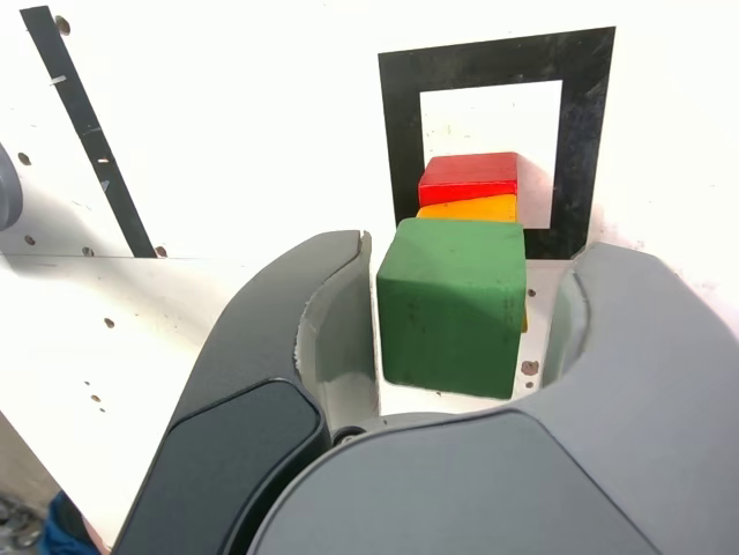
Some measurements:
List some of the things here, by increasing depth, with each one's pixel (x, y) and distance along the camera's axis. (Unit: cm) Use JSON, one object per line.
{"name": "yellow block", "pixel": [502, 208], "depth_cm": 17.4}
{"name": "red block", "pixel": [445, 179], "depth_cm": 19.3}

